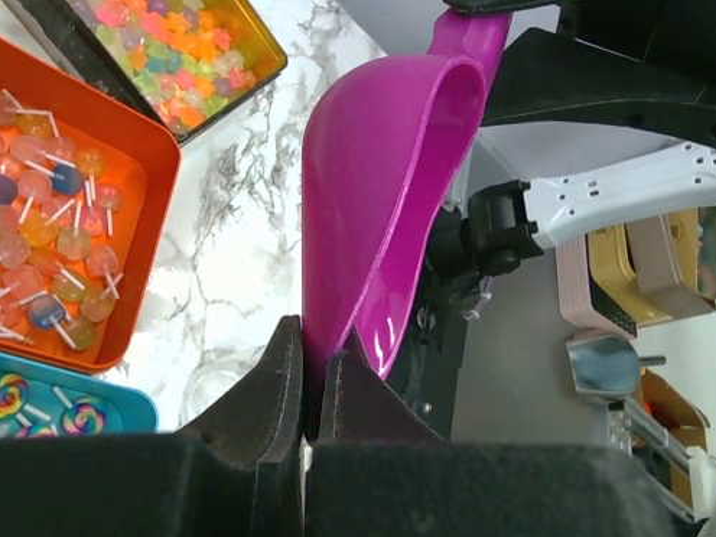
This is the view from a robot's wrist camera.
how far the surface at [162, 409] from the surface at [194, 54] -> 308 millimeters
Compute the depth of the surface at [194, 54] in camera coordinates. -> 499 millimeters
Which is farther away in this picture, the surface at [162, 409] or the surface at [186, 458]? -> The surface at [162, 409]
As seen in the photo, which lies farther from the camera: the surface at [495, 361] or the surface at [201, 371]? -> The surface at [495, 361]
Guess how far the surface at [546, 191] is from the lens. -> 566 millimeters
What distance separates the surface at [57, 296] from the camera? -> 375 millimeters
